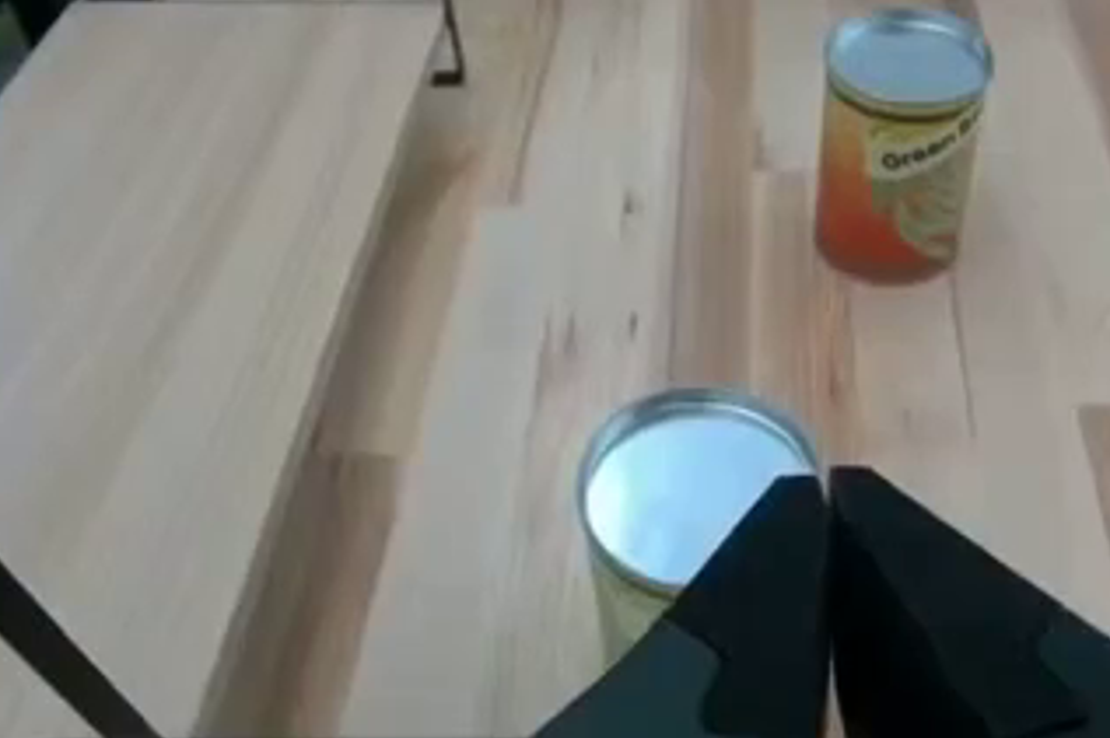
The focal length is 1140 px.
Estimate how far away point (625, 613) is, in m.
0.31
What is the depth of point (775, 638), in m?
0.07
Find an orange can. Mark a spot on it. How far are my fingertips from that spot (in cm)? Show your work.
Where the fingertips would meet: pixel (819, 522), depth ≈ 11.0 cm
Orange can: pixel (908, 54), depth ≈ 45.3 cm
Ahead = object depth - fingertip depth = 45.3 - 11.0 = 34.3 cm
Right of the fingertips ≈ 6.7 cm
Down from the fingertips ≈ -12.7 cm
Distance = √(ahead² + right² + down²) = √(34.3² + 6.7² + (-12.7)²) = 37.2 cm
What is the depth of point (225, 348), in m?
0.42
